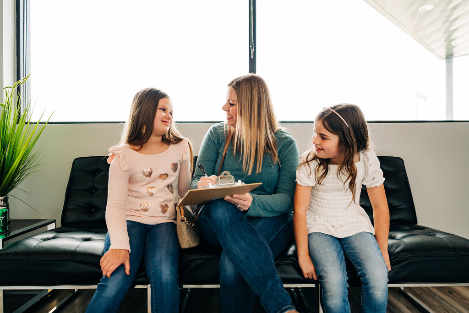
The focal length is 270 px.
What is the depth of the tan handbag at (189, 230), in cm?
115.5
